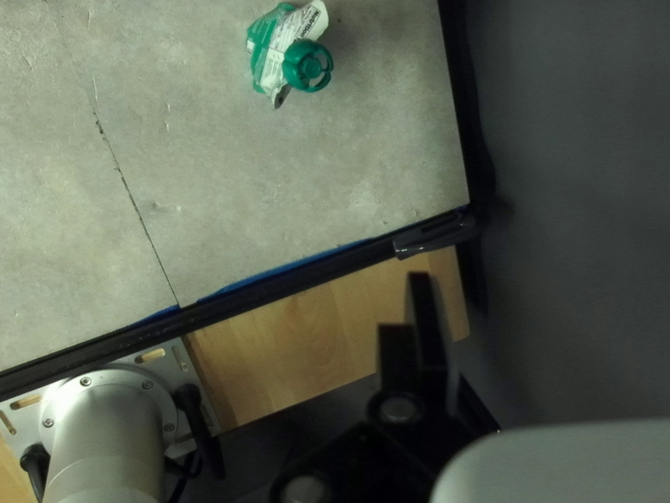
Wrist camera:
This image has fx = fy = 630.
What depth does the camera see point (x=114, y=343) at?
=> 58.8 centimeters
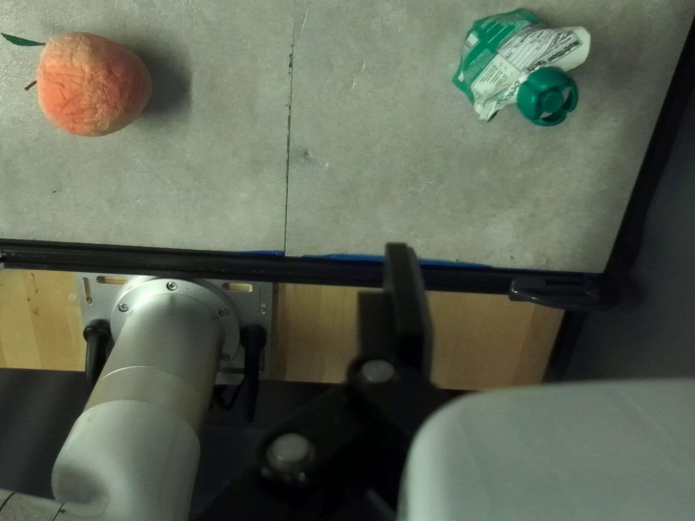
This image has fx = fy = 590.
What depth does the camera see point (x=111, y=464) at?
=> 39.3 centimeters
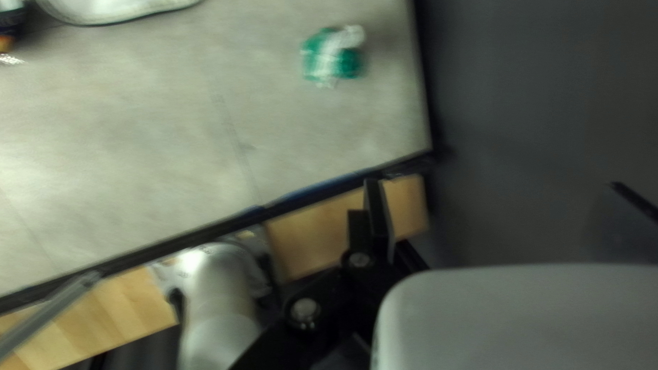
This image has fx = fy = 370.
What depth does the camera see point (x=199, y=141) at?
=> 52.3 centimeters
